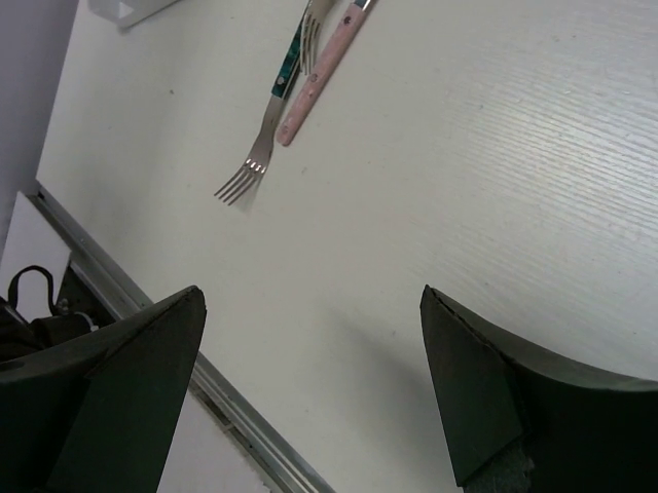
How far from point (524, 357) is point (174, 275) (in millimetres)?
385

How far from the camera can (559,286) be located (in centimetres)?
22.6

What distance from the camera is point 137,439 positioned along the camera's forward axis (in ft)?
0.319

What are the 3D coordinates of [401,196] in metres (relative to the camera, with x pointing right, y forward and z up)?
(0.050, 0.278, 0.039)

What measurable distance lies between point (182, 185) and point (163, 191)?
31 millimetres

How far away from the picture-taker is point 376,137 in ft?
0.947

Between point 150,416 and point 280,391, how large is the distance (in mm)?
243

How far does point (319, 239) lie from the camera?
1.033ft

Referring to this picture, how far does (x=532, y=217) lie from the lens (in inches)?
9.20

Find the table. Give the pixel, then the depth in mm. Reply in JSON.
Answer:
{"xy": [494, 185], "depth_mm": 245}

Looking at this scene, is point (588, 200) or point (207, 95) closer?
point (588, 200)

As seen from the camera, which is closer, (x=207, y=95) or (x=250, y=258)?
(x=250, y=258)

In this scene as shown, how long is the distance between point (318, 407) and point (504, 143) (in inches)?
9.11

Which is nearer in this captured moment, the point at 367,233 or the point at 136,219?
the point at 367,233

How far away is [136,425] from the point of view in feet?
0.316

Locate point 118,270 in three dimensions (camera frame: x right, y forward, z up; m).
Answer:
(-0.248, 0.471, -0.021)

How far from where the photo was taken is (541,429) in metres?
0.066

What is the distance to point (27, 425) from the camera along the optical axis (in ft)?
0.203
